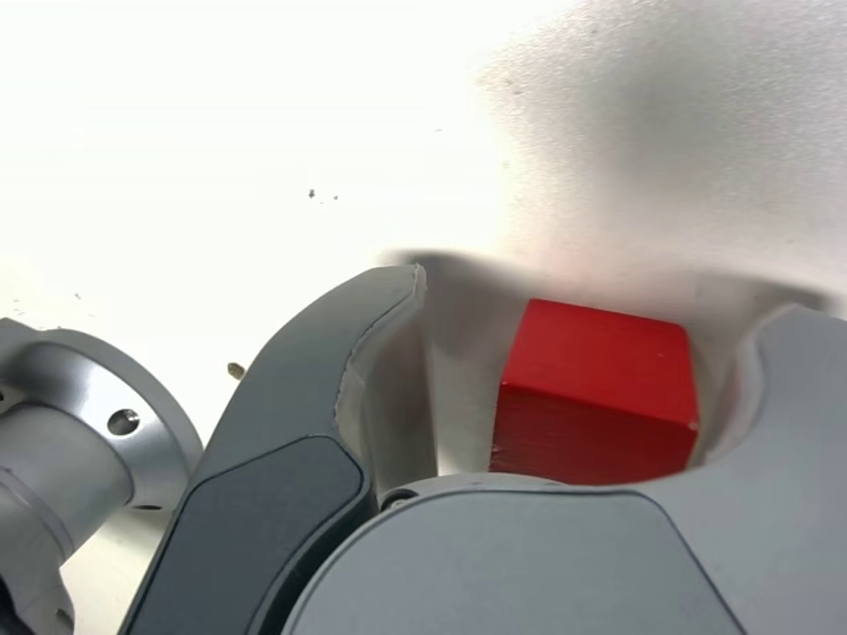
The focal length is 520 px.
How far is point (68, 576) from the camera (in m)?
0.412
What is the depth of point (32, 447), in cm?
20.2
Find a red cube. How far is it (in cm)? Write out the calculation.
Location: (598, 397)
Edge pixels: (502, 382), (696, 415)
Size in the image = √((696 − 502)² + (415 − 382)²) = 197 px
True size ≈ 4.0 cm
Distance from the camera = focal length × true size ÷ size in the image = 520 × 4.0 ÷ 197 = 10.6 cm
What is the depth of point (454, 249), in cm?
14.3
